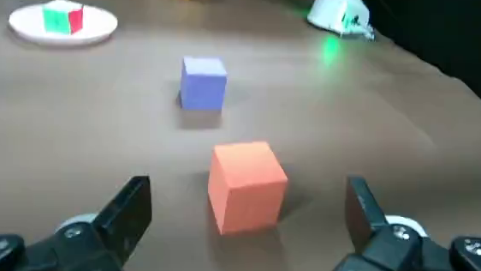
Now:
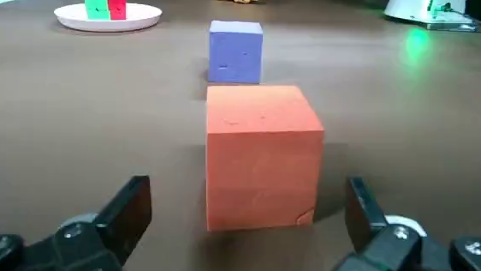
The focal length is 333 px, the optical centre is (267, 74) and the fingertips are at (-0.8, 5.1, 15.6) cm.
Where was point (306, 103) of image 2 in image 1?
[275, 157]
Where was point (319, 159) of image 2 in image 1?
[283, 193]
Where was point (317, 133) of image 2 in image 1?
[284, 182]
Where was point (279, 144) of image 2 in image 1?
[264, 189]
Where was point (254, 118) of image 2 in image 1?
[249, 174]
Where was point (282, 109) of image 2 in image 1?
[262, 165]
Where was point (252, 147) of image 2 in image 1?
[251, 192]
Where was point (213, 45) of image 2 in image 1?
[187, 84]
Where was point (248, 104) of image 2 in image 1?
[243, 162]
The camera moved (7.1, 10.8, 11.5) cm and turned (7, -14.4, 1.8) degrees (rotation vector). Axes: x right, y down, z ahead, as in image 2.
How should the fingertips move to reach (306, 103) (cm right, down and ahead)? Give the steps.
In image 1: (275, 157)
Lens distortion: small
Corrected for the turn = (275, 157) rotated by (-7, 14.4, -1.8) degrees = (367, 205)
Parallax in y = 205 - 103 = 102 px
Pixels from centre = 205 - 74 = 131 px
Depth = (focal length · move down - pixels from centre · move ahead) / parallax = (333 · 10.8 - 131 · 11.5) / 102 = (3596.4 - 1506.5) / 102 = 2089.9 / 102 = 20.5 cm
Right of the camera = (x - centre x) · depth / focal length = (306 - 267) · 20.5 / 333 = 2.4 cm
Down from the camera = (y - centre y) · depth / focal length = (103 - 74) · 20.5 / 333 = 1.8 cm
Offset = (right, down, depth) - fingertips = (2.4, 1.8, 20.5) - (-0.8, 5.1, 15.6) = (3.2, -3.3, 4.9) cm
Would closing now pinch that exact spot? no
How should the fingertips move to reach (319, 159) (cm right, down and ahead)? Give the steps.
In image 1: (283, 193)
Lens distortion: small
Corrected for the turn = (283, 193) rotated by (-7, 14.4, -1.8) degrees = (378, 247)
Parallax in y = 247 - 159 = 88 px
Pixels from centre = 247 - 74 = 173 px
Depth = (focal length · move down - pixels from centre · move ahead) / parallax = (333 · 10.8 - 173 · 11.5) / 88 = (3596.4 - 1989.5) / 88 = 1606.9 / 88 = 18.3 cm
Right of the camera = (x - centre x) · depth / focal length = (319 - 267) · 18.3 / 333 = 2.9 cm
Down from the camera = (y - centre y) · depth / focal length = (159 - 74) · 18.3 / 333 = 4.7 cm
Offset = (right, down, depth) - fingertips = (2.9, 4.7, 18.3) - (-0.8, 5.1, 15.6) = (3.7, -0.4, 2.7) cm
Would closing now pinch that exact spot? no
